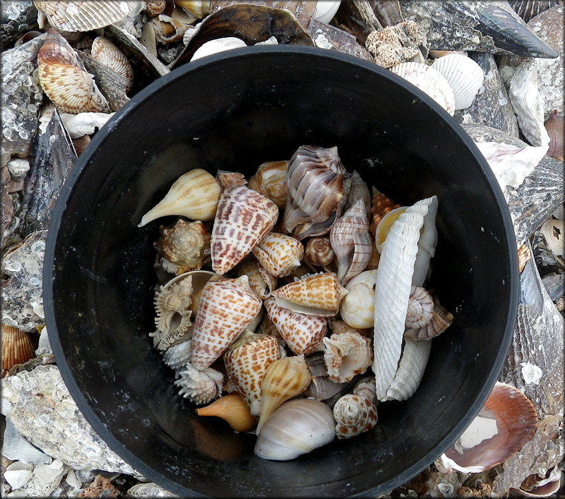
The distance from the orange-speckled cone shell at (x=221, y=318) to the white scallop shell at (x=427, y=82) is 22.3 centimetres.
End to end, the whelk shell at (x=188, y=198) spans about 5.6 centimetres.
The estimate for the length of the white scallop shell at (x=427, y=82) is 4.8 centimetres.
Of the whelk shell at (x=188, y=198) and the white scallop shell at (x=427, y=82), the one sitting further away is the white scallop shell.
